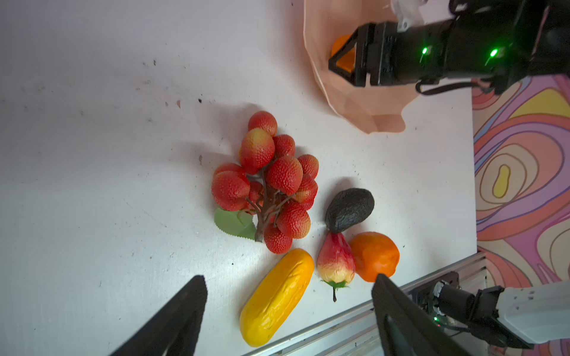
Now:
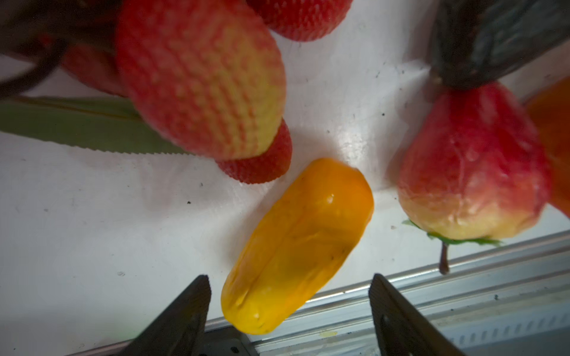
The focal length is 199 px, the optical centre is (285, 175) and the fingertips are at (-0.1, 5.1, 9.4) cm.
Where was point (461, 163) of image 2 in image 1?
[336, 254]
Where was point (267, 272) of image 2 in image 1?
[279, 293]
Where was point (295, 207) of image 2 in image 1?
[291, 264]
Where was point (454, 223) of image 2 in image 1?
[336, 274]
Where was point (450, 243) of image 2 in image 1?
[335, 287]
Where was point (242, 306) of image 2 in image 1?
[265, 313]
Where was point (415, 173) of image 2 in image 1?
[324, 257]
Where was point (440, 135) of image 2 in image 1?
[330, 245]
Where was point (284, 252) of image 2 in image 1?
[287, 282]
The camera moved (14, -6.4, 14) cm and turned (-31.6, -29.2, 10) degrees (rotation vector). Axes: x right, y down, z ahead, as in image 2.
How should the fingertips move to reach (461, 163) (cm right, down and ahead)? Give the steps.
Same point in image 1: (336, 254)
Lens distortion: small, but non-square pixels can throw off triangulation
Depth ≈ 8.3 cm
Right of the camera = (x - centre x) * depth / focal length = (461 - 285) * 8.3 / 199 = 7.3 cm
Down from the camera = (y - centre y) * depth / focal length = (163 - 175) * 8.3 / 199 = -0.5 cm
From the fingertips = (right, down, depth) - fingertips = (7.3, -0.5, 8.3) - (-0.1, 5.1, 9.4) = (7.4, -5.6, -1.1) cm
Would the fingertips close on that exact spot? no
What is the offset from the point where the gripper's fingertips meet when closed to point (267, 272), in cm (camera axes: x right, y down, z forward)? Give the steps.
Same point in image 1: (279, 293)
Lens distortion: small
Without the rotation = (279, 293) rotated by (31.6, 29.2, -10) degrees = (395, 167)
Disparity in x = 395 - 267 = 128 px
Pixels from centre = 395 - 285 = 110 px
Depth = (focal length * move right - pixels from centre * move ahead) / disparity = (199 * 14 - 110 * 14) / 128 = (2786 - 1540) / 128 = 1246 / 128 = 9.7 cm
Right of the camera ≈ -0.9 cm
Down from the camera ≈ 4.5 cm
From the fingertips = (right, down, depth) - fingertips = (-0.9, 4.5, 9.7) - (-0.1, 5.1, 9.4) = (-0.8, -0.6, 0.3) cm
Would the fingertips close on that exact spot? maybe
